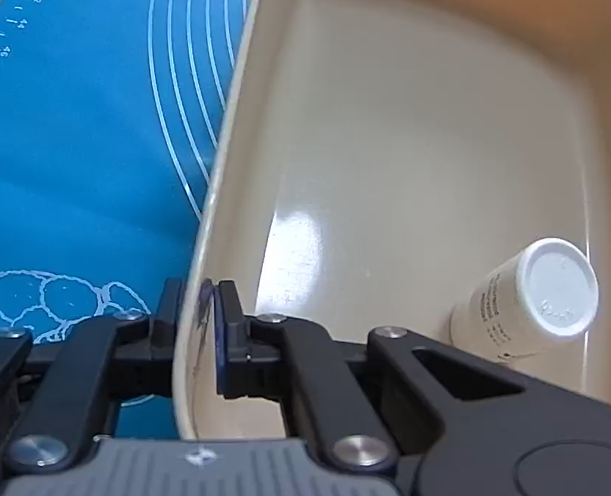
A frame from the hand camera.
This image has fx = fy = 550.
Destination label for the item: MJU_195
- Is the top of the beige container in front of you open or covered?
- Open.
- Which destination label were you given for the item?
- MJU_195
- Compute the depth of the surface at <122, 81> in camera coordinates. (Unit: cm)
- 24.2 cm
- How much is the distance from the beige bin located at <422, 137> to the blue mat located at <70, 93>, in cm?
- 17.4 cm
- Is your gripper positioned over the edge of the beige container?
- Yes, it is.
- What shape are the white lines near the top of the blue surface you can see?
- They are curved arcs running alongside each other.
